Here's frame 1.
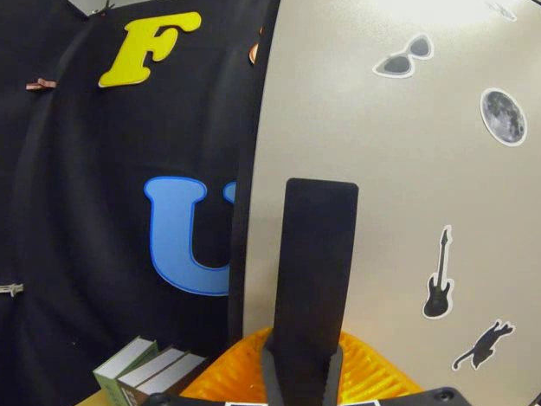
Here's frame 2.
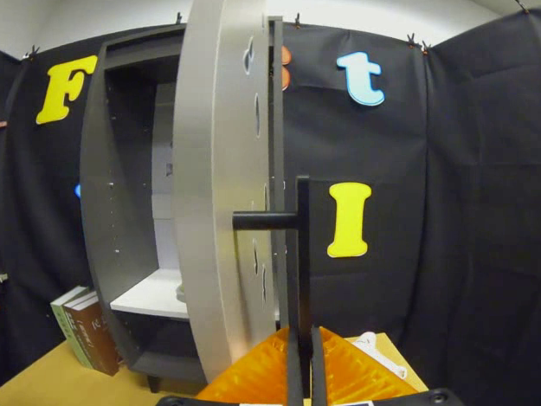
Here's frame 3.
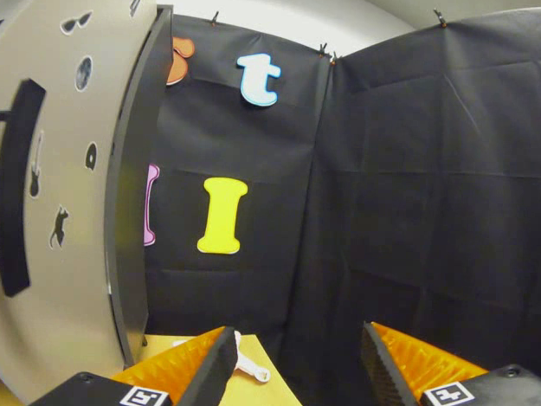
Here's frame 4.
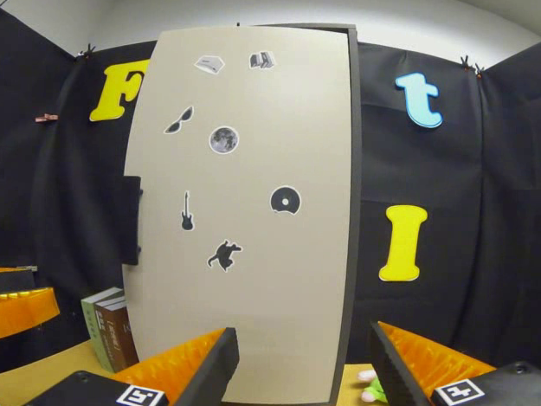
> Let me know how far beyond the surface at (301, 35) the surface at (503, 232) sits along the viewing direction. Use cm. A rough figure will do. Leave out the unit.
35
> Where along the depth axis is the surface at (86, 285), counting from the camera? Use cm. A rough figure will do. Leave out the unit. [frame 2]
80
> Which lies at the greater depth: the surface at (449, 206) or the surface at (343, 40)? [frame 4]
surface at (449, 206)
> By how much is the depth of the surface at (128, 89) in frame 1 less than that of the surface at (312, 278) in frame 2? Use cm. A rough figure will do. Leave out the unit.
33
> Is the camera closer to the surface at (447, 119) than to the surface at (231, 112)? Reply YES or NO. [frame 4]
NO
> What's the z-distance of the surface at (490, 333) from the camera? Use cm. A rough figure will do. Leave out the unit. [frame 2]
63
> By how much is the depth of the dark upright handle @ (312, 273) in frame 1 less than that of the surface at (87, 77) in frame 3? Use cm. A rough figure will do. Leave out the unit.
13
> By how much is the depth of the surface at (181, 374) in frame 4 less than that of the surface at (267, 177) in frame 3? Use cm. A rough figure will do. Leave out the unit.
95
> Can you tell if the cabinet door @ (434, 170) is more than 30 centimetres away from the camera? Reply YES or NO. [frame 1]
NO
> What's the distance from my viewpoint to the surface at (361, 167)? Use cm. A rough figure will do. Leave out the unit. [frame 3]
92
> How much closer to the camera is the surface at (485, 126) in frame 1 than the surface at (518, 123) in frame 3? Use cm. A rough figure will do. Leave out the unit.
32
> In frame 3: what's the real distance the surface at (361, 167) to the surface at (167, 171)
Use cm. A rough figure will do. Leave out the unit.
67
